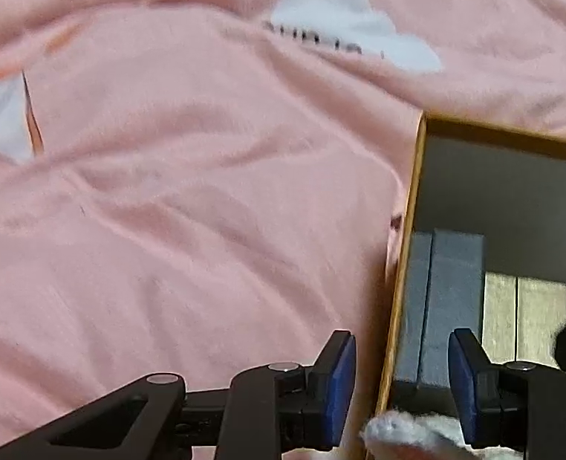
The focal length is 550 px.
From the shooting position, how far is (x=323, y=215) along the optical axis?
0.27 m

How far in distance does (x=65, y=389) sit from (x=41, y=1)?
1.073 feet

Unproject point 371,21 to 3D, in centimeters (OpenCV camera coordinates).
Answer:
(6.5, -16.6, 41.5)

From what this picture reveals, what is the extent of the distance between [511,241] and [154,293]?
174 mm

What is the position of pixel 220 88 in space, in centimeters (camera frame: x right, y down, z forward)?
(-3.9, -8.2, 32.2)

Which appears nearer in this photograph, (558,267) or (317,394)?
(317,394)

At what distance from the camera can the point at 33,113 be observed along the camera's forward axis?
1.029 feet

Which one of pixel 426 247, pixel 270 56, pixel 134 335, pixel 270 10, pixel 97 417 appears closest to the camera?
pixel 97 417

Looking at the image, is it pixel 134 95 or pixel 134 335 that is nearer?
pixel 134 335

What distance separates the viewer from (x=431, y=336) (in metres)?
0.21

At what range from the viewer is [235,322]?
0.22 metres

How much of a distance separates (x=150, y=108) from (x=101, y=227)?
4.06 inches

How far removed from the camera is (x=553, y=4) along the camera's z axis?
452 millimetres

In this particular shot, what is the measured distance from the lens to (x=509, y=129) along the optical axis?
8.51 inches

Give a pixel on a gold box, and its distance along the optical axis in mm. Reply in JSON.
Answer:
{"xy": [524, 311], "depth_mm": 226}

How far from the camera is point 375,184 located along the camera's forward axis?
304 millimetres

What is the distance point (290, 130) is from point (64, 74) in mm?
153

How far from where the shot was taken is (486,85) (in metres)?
0.38

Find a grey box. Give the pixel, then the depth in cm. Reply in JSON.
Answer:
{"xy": [449, 288], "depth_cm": 21.9}
